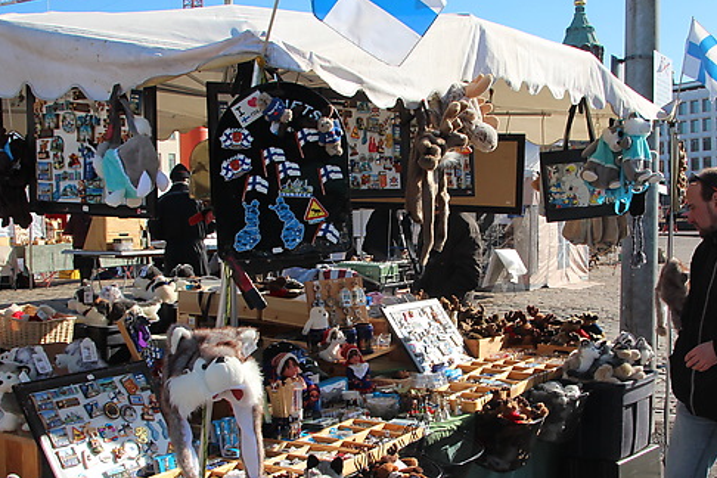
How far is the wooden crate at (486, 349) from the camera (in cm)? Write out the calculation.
Edges: (465, 344), (503, 341)
True size ≈ 26.6 cm
Size in pixels = sqrt((503 - 465)^2 + (344 - 341)^2) = 38 px
Focal length ≈ 870 px
Distance from the camera = focal length * true size / size in pixels = 870 * 26.6 / 38 = 609.0 cm
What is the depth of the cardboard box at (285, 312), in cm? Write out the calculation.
Edges: (262, 312), (309, 312)
True size ≈ 31.3 cm
Size in pixels = 309 - 262 = 47 px
Distance from the camera = focal length * true size / size in pixels = 870 * 31.3 / 47 = 579.4 cm
